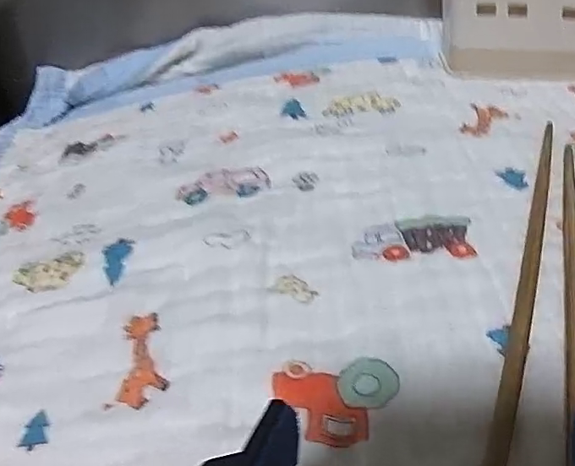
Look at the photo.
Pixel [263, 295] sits 9 inches from the camera.
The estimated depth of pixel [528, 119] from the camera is 12 inches.
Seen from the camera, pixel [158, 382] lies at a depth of 8 inches.
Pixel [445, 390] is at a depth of 7 inches.
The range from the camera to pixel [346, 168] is 11 inches.
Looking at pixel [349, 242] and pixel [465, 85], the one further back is pixel [465, 85].
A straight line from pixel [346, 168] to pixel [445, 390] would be 6 inches long.
